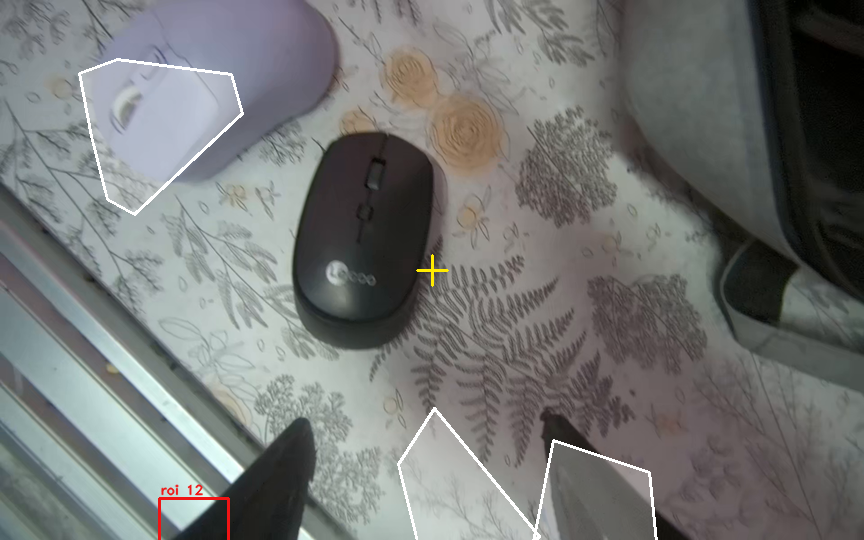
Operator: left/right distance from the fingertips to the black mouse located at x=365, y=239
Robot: 0.028 m to the left
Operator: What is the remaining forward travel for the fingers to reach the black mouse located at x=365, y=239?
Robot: 0.061 m
